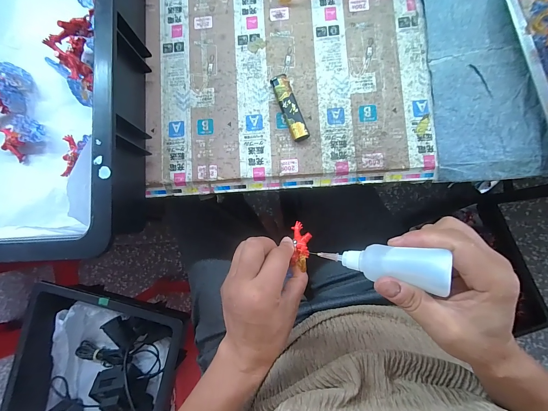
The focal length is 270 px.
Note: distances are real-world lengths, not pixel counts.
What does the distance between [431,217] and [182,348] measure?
0.871 m

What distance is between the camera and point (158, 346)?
559 millimetres

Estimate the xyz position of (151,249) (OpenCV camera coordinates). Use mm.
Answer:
(-493, 175, 1076)

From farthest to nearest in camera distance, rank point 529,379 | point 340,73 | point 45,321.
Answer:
point 45,321
point 340,73
point 529,379

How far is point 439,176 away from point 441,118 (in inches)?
2.55

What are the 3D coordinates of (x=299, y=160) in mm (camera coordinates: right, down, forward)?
(30, -53, 311)

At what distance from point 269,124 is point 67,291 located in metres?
0.523

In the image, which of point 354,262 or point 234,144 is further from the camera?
point 234,144

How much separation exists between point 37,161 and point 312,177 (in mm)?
340

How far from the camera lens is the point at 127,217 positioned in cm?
30.4

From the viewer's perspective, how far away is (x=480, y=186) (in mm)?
307

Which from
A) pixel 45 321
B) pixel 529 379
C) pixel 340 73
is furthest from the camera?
pixel 45 321

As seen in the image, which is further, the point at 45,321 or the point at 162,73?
the point at 45,321

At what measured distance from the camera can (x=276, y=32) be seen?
0.327 metres

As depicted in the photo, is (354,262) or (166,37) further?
(166,37)

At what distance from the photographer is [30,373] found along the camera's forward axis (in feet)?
1.754

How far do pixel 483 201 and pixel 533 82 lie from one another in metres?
0.781

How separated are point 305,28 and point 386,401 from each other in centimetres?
42.5

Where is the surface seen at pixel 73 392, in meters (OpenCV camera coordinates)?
(-0.433, 0.403, 0.575)

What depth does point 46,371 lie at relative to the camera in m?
0.559

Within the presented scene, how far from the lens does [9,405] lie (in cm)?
51.3

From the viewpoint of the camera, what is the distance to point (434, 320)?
19.1 cm

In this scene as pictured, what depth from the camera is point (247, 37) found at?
0.330 meters
